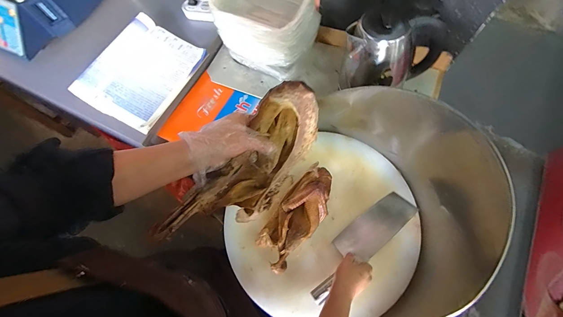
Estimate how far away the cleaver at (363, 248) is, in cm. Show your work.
Endpoints: (310, 294), (409, 201)
True size ≈ 32.4 cm
Apparent size = √((409 - 310)² + (294 - 201)²) = 136 px
Focal length ≈ 270 px
Depth = focal length · true size / apparent size = 270 · 32.4 / 136 = 64.3 cm
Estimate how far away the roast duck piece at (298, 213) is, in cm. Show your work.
Endpoints: (325, 167), (265, 247)
True size ≈ 23.5 cm
Apparent size = √((325 - 265)² + (247 - 167)²) = 100 px
Depth = focal length · true size / apparent size = 270 · 23.5 / 100 = 63.5 cm
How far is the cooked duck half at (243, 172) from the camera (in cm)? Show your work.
Endpoints: (294, 80), (164, 238)
True size ≈ 31.6 cm
Apparent size = √((294 - 164)² + (238 - 80)²) = 205 px
Depth = focal length · true size / apparent size = 270 · 31.6 / 205 = 41.6 cm
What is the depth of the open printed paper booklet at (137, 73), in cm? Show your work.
Endpoints: (170, 31), (105, 114)
True size ≈ 29.2 cm
Apparent size = √((170 - 105)² + (114 - 31)²) = 105 px
Depth = focal length · true size / apparent size = 270 · 29.2 / 105 = 75.1 cm
